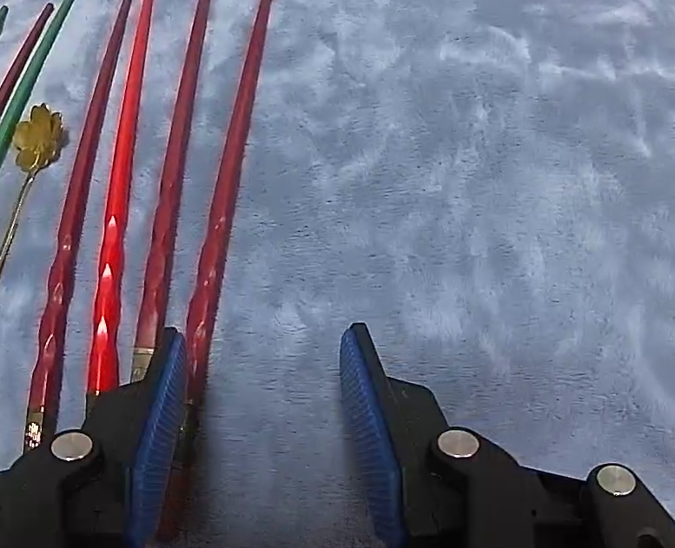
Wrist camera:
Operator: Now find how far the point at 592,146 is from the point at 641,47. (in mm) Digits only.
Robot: 80
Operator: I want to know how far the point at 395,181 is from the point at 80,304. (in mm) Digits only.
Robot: 112
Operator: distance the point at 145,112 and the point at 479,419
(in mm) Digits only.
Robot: 164
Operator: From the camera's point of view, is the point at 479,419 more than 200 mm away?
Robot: No.
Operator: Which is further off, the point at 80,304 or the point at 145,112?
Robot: point at 145,112
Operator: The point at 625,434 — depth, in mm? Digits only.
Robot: 139
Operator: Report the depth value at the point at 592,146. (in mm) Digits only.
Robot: 183
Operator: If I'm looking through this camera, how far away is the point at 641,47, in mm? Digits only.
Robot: 209
